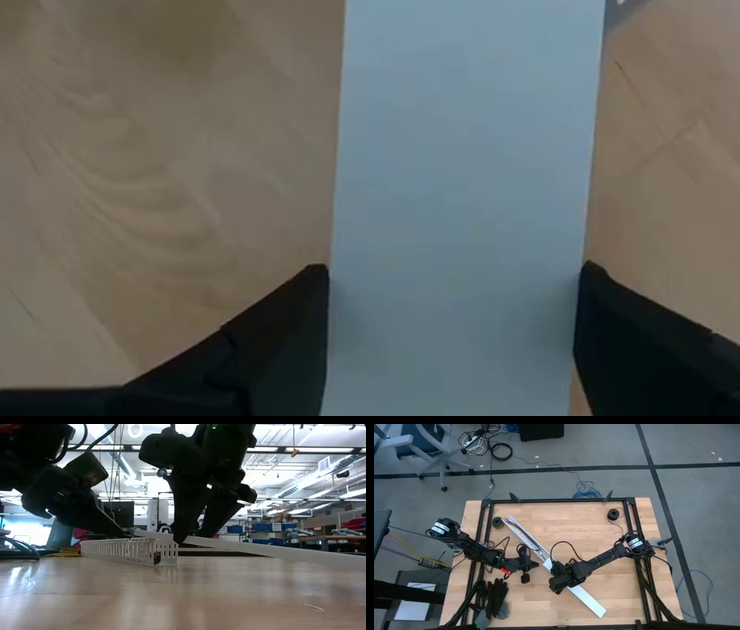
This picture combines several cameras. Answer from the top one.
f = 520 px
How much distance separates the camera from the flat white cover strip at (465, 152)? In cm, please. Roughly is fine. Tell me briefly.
11 cm or so.
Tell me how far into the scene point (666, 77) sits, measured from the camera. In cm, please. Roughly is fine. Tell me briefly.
16 cm, roughly.
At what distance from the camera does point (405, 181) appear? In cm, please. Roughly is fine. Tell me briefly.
11 cm or so.
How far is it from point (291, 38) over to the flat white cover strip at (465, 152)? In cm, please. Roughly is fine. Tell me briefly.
~8 cm
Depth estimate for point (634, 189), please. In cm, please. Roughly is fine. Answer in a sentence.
Its depth is about 16 cm.
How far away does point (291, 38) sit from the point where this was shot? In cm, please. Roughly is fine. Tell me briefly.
16 cm or so.
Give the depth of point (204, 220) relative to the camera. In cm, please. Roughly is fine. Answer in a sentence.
It's roughly 16 cm from the lens.
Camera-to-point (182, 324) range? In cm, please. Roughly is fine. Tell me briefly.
16 cm or so.
